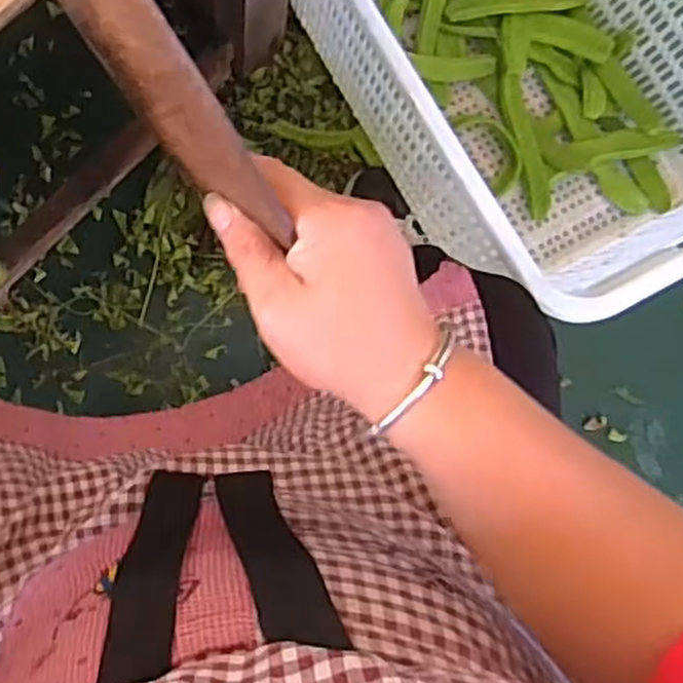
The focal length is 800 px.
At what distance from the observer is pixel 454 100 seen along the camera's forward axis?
114.6 centimetres

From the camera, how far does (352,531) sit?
1.456 feet

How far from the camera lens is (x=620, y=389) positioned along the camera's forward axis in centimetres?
117.2

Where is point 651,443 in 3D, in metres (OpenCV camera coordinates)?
(0.397, 0.122, 1.171)

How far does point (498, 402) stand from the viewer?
361 mm

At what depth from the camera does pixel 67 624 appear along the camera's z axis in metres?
0.366

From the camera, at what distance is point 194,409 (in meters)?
0.713

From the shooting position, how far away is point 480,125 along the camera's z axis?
1141mm

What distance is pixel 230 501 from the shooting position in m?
0.431

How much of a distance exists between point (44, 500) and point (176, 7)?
0.835m

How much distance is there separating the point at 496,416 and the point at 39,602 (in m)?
0.239

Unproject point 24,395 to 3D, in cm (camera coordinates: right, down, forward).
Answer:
(-42.3, 7.0, 101.9)

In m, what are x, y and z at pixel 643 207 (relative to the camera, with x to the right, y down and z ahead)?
(0.405, -0.194, 1.169)

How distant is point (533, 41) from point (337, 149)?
30.8 cm

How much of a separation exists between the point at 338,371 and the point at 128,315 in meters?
0.780

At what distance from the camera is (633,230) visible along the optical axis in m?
1.157
